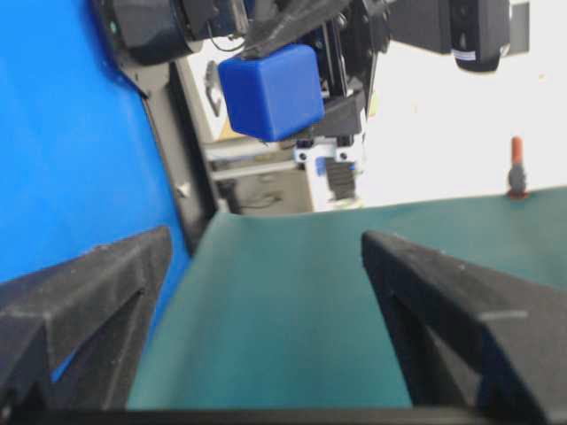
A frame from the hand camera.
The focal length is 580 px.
Of the spot at pixel [516, 68] and the spot at pixel [137, 215], the shallower in depth is the spot at pixel [137, 215].
As far as I can tell, the spot at pixel [120, 394] is 4.8 inches from the camera.
Along the camera's viewing axis, the spot at pixel [320, 165] is 93.2 inches out.
The range from the camera to the spot at pixel [53, 185] is 22.3 inches.
Of the spot at pixel [232, 373] and the spot at pixel [193, 237], the more remote from the camera is the spot at pixel [193, 237].
